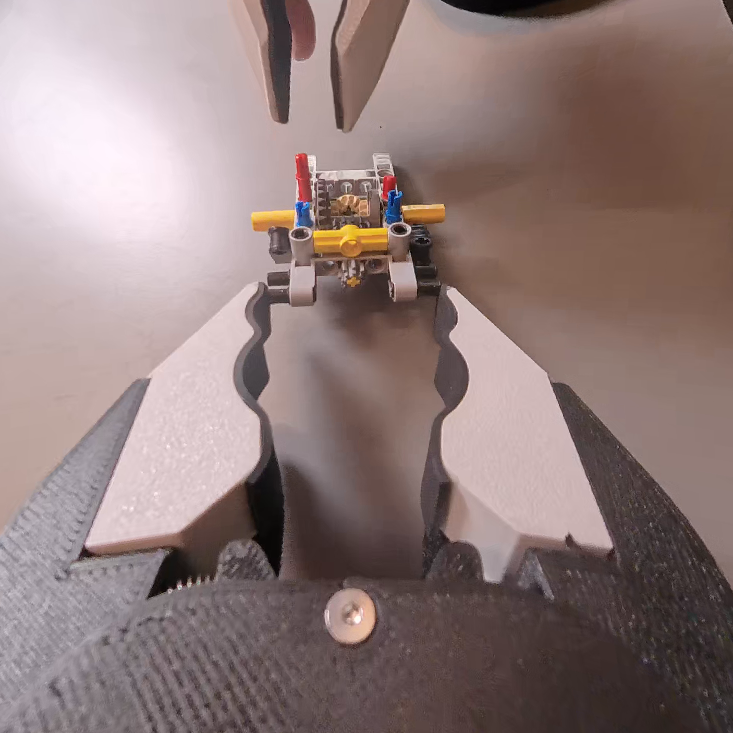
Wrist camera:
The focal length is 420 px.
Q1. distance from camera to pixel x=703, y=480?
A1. 144 millimeters

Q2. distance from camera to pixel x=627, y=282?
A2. 164 millimeters

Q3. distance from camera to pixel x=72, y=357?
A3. 165 millimeters

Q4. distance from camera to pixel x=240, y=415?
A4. 83 millimeters

